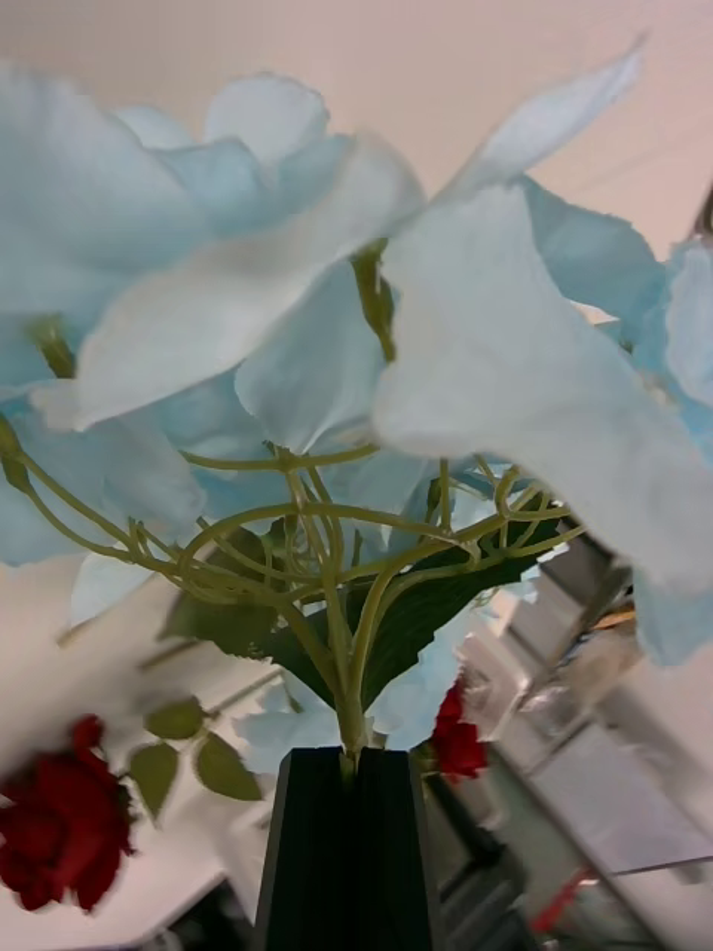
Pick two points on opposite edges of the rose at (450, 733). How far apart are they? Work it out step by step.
True size ≈ 6.3 cm
Edge pixels: (431, 741), (475, 725)
Apparent size = √((475 - 431)² + (741 - 725)²) = 47 px
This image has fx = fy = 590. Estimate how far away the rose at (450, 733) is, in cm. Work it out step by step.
Distance from the camera = focal length × true size / apparent size = 590 × 6.3 / 47 = 79.1 cm
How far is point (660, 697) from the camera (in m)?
3.082
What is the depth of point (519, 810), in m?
4.738
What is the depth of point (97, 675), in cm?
32.0
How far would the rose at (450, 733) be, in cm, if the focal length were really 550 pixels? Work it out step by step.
Distance from the camera = focal length × true size / apparent size = 550 × 6.3 / 47 = 73.7 cm
